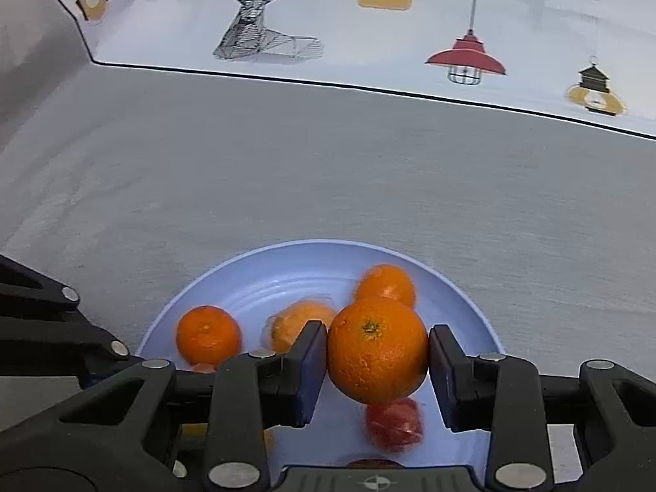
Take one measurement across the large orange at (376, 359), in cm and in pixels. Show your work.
Actual span ≈ 3.4 cm
Edge pixels: (374, 406), (380, 296)
Span in the image = sqrt((380 - 374)^2 + (406 - 296)^2) = 110 px
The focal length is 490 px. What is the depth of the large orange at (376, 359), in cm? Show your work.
Distance from the camera = focal length * actual span / span in the image = 490 * 3.4 / 110 = 15.1 cm
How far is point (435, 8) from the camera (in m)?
0.49
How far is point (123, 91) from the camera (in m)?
0.45
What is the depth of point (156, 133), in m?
0.41
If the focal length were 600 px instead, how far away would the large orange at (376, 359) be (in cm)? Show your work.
Distance from the camera = focal length * actual span / span in the image = 600 * 3.4 / 110 = 18.5 cm
